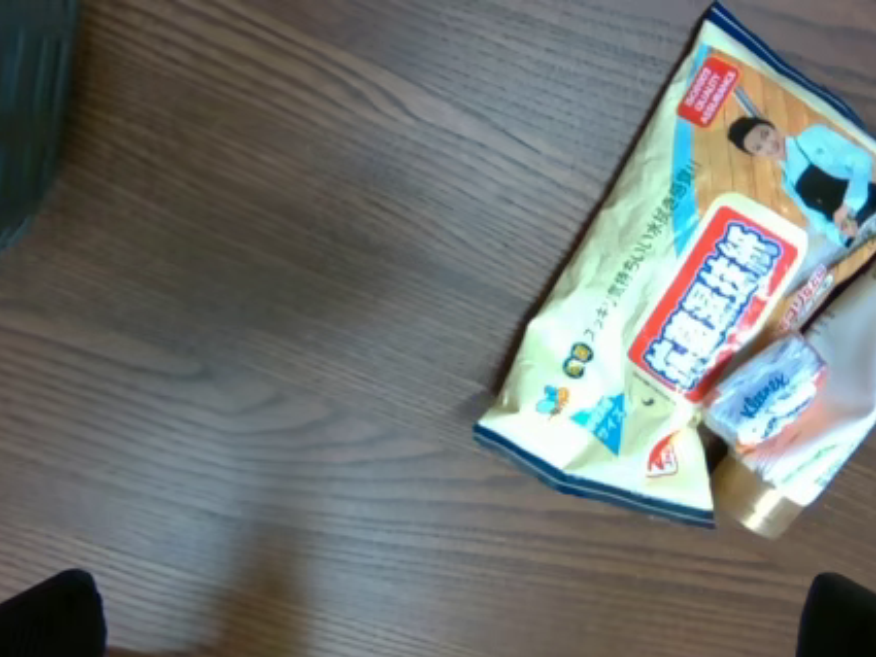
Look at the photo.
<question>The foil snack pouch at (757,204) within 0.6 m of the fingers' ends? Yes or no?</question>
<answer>Yes.</answer>
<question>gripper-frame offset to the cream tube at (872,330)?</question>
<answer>Right by 0.214 m; down by 0.055 m; forward by 0.236 m.</answer>
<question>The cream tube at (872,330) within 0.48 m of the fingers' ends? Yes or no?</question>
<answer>Yes.</answer>
